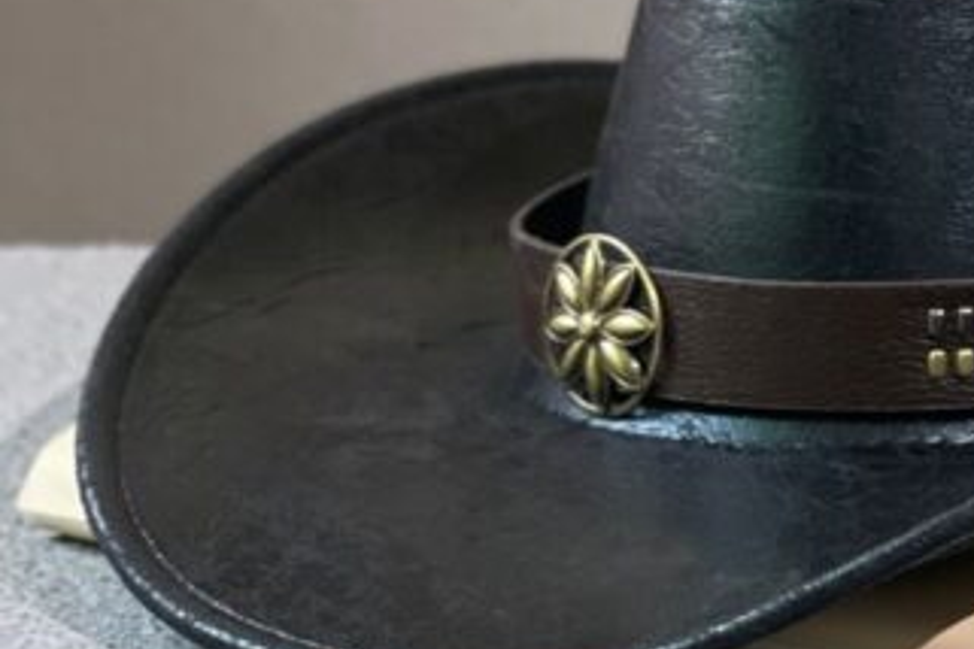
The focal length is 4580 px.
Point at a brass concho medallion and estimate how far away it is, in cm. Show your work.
Location: (602, 326)
Endpoints: (593, 235), (614, 413)
Apparent span = √((614 - 593)² + (413 - 235)²) = 179 px
Real span ≈ 3.9 cm
Distance = focal length · real span / apparent span = 4580 · 3.9 / 179 = 99.8 cm
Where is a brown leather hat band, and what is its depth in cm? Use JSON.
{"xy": [914, 319], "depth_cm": 95.1}
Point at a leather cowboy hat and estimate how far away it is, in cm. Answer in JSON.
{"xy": [820, 277], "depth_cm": 96.3}
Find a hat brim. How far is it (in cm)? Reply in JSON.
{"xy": [687, 538], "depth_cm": 93.2}
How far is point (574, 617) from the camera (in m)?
0.908
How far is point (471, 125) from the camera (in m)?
1.191
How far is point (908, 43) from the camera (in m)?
0.951
